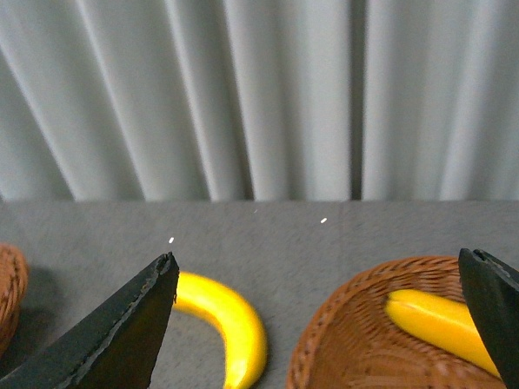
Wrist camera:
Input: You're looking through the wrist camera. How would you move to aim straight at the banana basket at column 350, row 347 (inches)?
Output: Right: 2.2 inches, down: 8.5 inches.
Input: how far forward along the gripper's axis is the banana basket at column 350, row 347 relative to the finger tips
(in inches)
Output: 4.7 inches.
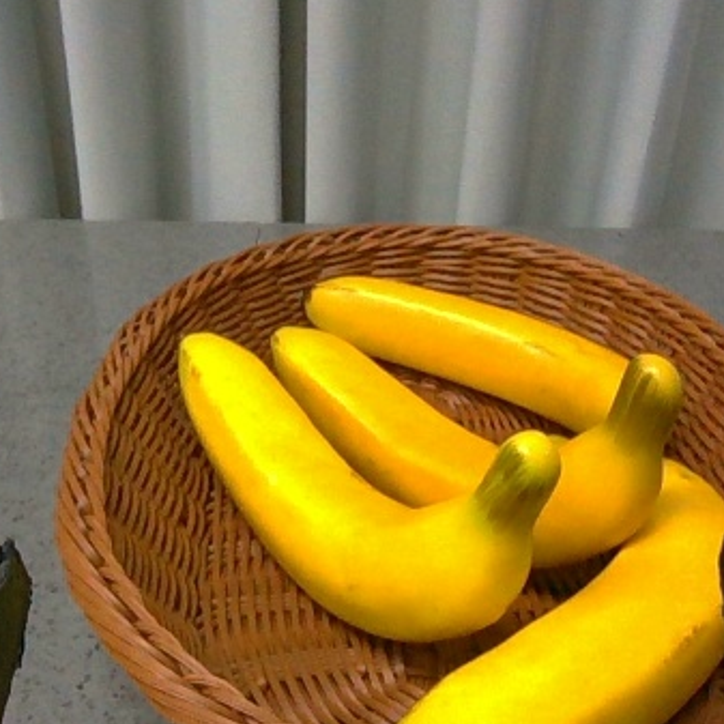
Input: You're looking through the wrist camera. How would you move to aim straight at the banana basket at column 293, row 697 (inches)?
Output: Left: 0.1 inches, down: 5.9 inches.
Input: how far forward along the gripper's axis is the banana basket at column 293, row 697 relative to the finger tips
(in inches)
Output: 4.1 inches.
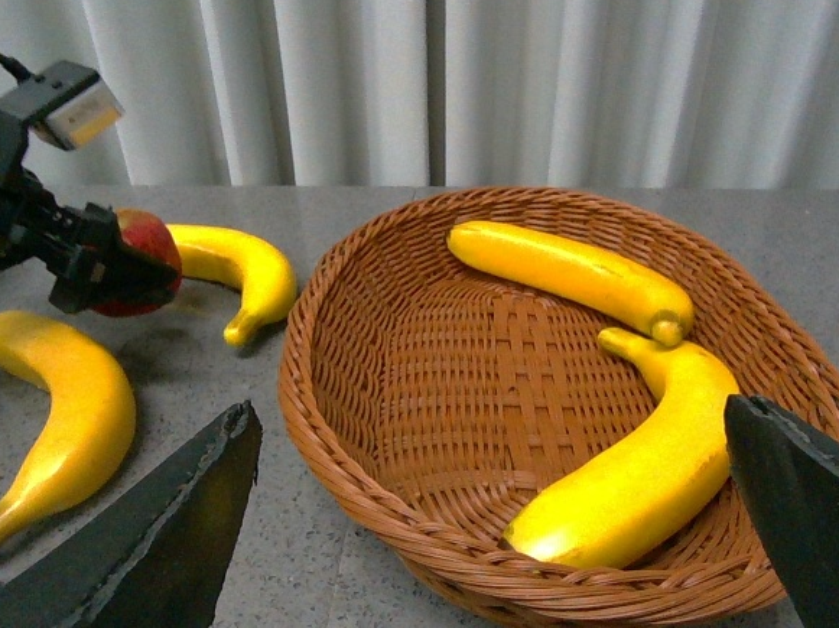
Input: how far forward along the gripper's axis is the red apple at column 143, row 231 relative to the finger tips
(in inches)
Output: 10.1 inches.
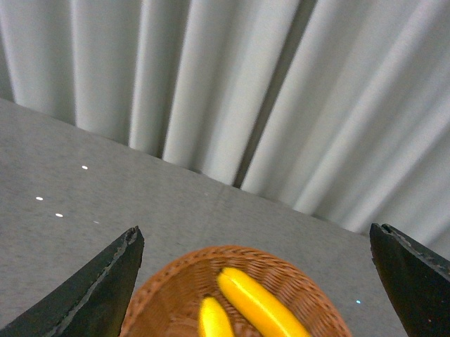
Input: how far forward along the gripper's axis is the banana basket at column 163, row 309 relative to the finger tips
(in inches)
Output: 4.7 inches.
